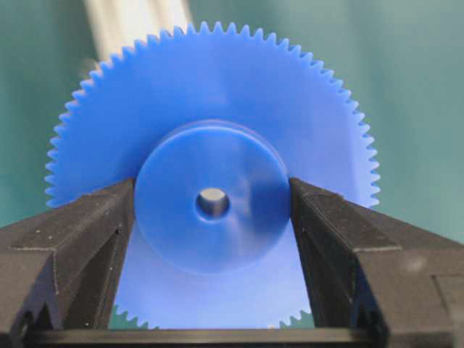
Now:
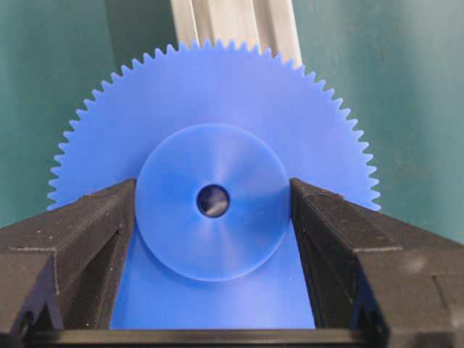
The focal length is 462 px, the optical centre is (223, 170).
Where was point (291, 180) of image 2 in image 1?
moved
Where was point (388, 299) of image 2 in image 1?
on the gripper
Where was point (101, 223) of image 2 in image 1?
on the gripper
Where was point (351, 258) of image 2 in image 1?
on the gripper
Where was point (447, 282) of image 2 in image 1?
on the gripper
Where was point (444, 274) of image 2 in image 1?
on the gripper
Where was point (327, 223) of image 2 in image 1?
on the gripper
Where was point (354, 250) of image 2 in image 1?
on the gripper
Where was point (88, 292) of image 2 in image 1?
on the gripper
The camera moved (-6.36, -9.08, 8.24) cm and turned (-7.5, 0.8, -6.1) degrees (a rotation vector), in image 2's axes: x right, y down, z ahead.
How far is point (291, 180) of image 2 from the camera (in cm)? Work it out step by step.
Same point in image 1: it moved, so can't triangulate
Estimated depth ~ 16.3 cm
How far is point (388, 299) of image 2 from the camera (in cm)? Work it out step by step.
Same point in image 1: it moves with the camera, so can't triangulate
Estimated depth ~ 8.5 cm
